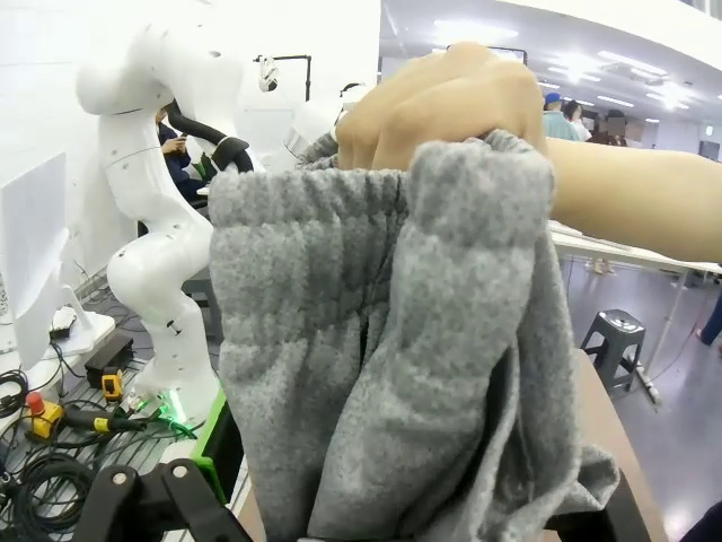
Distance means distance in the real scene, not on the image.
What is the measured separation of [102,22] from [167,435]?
3293mm

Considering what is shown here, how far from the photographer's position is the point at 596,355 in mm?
2208

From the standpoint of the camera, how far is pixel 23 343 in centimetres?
57.3

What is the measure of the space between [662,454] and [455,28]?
5.31m

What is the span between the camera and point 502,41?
15.969 ft

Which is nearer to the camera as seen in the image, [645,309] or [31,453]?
[31,453]

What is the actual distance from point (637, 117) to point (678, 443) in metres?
6.67

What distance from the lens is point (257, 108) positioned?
2.49 m

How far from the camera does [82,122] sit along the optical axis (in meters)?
2.46

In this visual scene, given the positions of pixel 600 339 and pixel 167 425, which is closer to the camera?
pixel 167 425

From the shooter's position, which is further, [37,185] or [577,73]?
[577,73]

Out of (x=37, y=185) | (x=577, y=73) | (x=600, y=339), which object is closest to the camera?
(x=37, y=185)

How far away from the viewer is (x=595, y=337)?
2.35m

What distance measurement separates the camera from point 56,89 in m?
2.09

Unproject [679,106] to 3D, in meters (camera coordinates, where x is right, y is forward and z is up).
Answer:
(5.611, 5.097, 3.105)

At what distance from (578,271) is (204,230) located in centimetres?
391.8

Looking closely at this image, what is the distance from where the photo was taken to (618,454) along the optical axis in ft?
1.74

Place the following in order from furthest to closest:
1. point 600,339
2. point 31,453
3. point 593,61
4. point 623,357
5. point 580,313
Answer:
point 593,61, point 580,313, point 600,339, point 623,357, point 31,453

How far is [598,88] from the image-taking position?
5778mm

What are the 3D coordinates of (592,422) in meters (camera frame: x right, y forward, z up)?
(0.406, 0.606, -0.245)

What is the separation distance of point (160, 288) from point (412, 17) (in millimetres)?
5068

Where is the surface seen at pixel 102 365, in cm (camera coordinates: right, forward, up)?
(-59.8, 79.6, -19.0)

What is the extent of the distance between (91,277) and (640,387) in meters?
4.02
